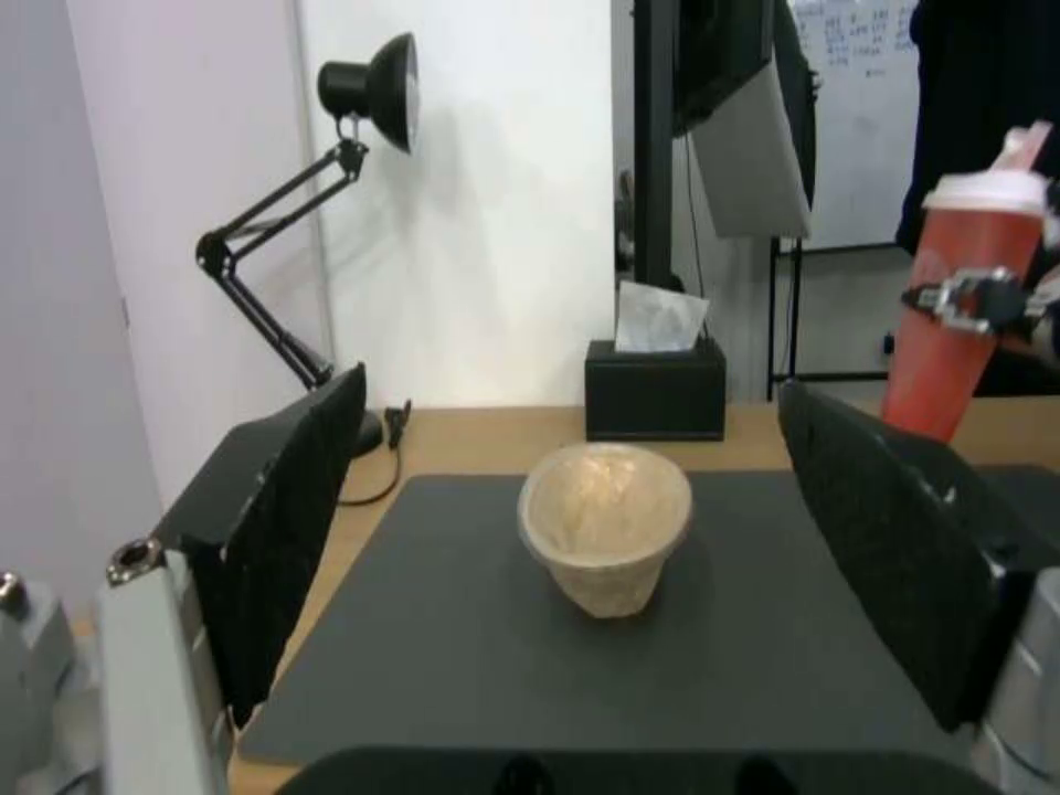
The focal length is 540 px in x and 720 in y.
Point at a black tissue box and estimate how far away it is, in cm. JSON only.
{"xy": [642, 395], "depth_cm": 76.8}
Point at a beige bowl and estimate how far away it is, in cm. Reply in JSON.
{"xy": [605, 509], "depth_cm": 53.9}
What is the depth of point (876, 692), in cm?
37.4
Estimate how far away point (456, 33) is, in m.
0.88
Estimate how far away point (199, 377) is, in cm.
102.3
